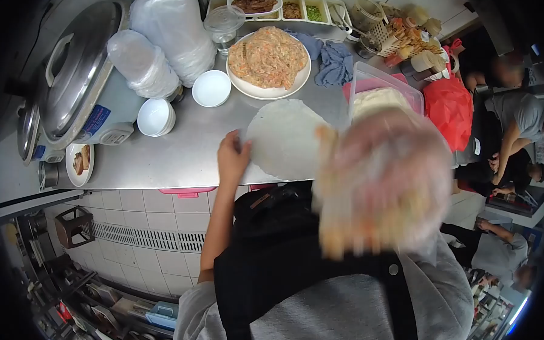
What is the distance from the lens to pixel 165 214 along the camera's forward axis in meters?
1.31

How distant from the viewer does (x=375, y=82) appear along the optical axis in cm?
50.3

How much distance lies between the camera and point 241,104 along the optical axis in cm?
51.6

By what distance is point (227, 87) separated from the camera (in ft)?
1.45

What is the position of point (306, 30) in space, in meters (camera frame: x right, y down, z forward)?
(0.108, -0.445, 0.465)

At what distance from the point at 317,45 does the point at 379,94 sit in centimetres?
24.2

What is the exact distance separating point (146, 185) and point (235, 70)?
0.44m

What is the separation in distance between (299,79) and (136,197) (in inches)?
62.05

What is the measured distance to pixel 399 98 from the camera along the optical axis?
452 millimetres

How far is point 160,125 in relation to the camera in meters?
0.42

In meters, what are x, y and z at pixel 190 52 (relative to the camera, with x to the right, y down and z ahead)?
(-0.196, -0.279, 0.350)

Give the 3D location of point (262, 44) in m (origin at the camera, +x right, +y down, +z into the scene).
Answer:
(-0.024, -0.306, 0.380)

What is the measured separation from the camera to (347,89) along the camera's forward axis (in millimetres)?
499

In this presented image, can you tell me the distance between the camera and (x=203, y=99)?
0.45 metres

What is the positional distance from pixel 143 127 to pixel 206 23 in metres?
0.32

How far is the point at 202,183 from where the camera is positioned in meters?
0.50
